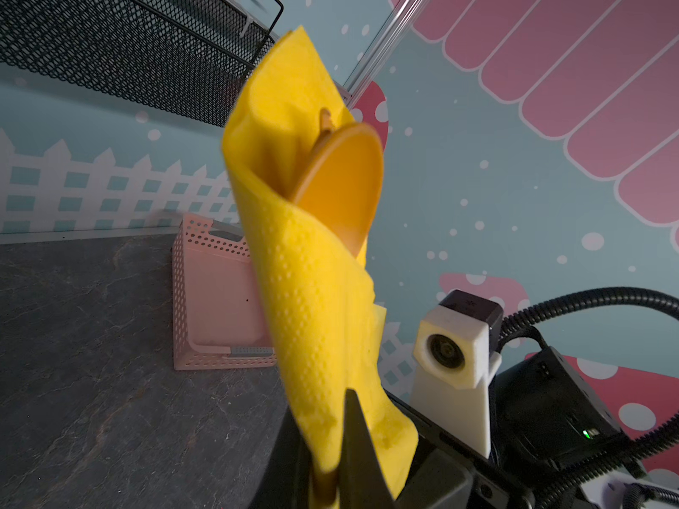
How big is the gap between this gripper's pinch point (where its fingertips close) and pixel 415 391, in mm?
116

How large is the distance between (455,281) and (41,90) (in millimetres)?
764

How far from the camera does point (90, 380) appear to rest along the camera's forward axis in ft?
1.205

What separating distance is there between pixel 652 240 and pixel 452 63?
18.73 inches

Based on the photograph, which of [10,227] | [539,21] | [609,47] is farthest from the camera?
[539,21]

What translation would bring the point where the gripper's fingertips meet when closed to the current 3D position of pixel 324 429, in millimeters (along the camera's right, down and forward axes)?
(3, -11, -30)

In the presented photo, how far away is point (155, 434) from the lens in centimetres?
38.2

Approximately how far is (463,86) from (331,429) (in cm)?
71.6

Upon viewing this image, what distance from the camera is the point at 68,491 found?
30.1cm

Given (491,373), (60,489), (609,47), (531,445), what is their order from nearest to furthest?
(491,373) < (531,445) < (60,489) < (609,47)

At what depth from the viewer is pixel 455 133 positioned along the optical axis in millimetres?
632

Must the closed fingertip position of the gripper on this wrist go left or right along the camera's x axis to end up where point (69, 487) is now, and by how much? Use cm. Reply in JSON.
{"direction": "left", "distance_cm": 29.1}

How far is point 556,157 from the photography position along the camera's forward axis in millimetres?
558

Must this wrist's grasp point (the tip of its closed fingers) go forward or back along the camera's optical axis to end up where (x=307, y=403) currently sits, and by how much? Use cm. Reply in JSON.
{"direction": "back", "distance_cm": 3.0}

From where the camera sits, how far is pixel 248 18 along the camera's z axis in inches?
15.78

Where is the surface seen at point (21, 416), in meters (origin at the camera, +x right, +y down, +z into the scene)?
(-0.362, 0.172, 0.307)

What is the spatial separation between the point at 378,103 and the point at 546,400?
668 mm

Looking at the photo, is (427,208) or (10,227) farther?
(427,208)

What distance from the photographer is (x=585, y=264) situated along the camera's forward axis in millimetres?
556

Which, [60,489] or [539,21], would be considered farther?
[539,21]

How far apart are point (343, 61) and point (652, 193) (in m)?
0.624

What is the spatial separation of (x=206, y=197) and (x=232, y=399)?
435 millimetres

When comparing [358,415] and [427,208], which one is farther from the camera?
[427,208]

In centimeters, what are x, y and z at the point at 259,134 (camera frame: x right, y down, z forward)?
(-1.8, -2.5, 6.3)

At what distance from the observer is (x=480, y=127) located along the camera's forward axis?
0.610m

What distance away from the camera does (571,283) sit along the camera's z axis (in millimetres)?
569

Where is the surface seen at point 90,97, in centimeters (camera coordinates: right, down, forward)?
(-35.2, -20.7, 37.3)
